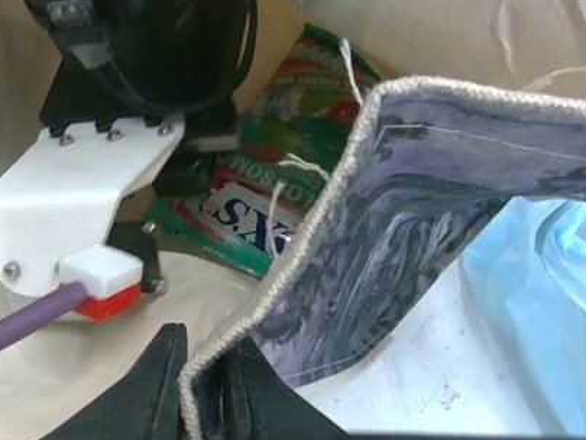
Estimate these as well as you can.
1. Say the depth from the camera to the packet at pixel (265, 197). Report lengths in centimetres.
35.0
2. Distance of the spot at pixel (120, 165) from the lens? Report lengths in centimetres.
20.2
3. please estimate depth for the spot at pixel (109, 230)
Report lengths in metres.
0.191
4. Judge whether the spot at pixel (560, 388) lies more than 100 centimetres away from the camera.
No.
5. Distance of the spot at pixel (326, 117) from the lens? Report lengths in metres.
0.356
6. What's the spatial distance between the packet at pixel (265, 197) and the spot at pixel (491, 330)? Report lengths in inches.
7.5
